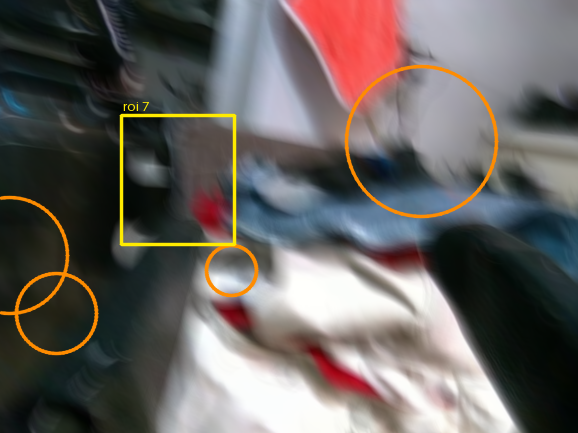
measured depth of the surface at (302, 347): 0.300 m
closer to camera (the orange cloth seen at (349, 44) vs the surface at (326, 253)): the surface at (326, 253)
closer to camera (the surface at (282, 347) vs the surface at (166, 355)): the surface at (166, 355)
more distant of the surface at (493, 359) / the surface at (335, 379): the surface at (335, 379)
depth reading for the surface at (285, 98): 0.692 m
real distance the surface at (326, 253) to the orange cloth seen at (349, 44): 0.461 m
